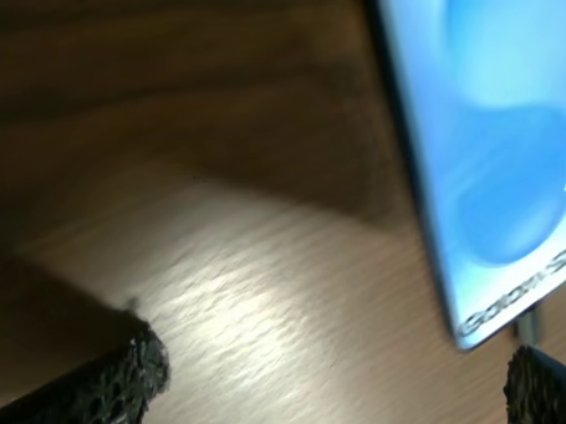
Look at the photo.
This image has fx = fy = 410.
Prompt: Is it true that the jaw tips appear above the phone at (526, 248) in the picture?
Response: nope

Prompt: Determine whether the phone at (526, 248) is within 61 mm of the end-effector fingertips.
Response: nope

